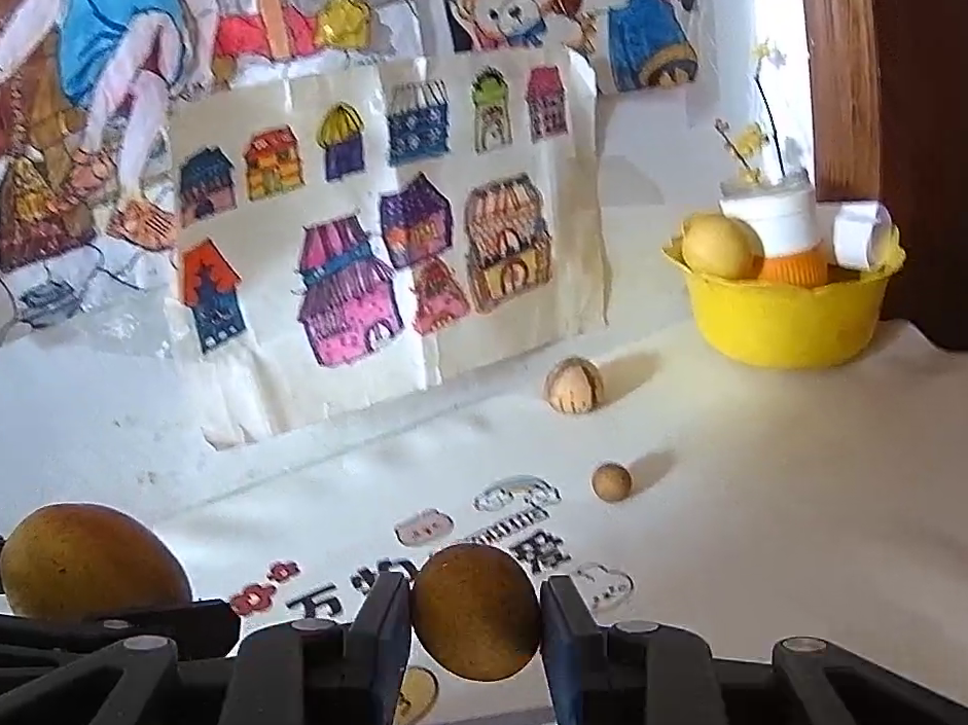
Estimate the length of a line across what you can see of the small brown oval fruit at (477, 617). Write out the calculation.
Real size ≈ 2.5 cm
Edges: (477, 542), (477, 682)
Apparent size = 682 − 542 = 140 px
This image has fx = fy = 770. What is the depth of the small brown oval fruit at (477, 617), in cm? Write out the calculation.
Distance = focal length × real size / apparent size = 770 × 2.5 / 140 = 13.8 cm
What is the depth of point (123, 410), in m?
0.53
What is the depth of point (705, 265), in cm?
58.2
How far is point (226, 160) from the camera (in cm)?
48.8
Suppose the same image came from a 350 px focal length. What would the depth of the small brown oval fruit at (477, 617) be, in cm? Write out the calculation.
Distance = focal length × real size / apparent size = 350 × 2.5 / 140 = 6.2 cm
